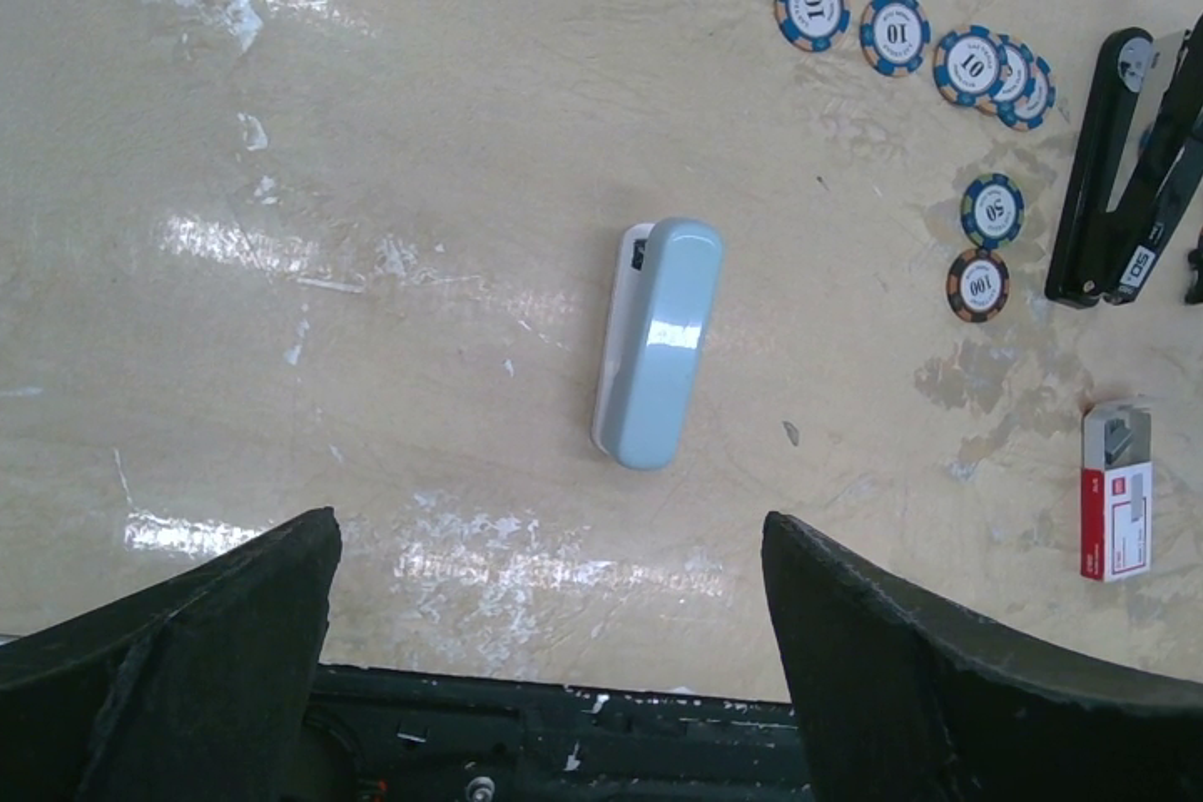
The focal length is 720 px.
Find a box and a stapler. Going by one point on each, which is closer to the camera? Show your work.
Box: at (1116, 477), depth ≈ 41.0 cm
Stapler: at (1175, 82), depth ≈ 35.4 cm
Depths: 35.4 < 41.0
Closer: stapler
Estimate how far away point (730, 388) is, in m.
0.351
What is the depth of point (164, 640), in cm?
8.4
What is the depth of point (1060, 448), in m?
0.415
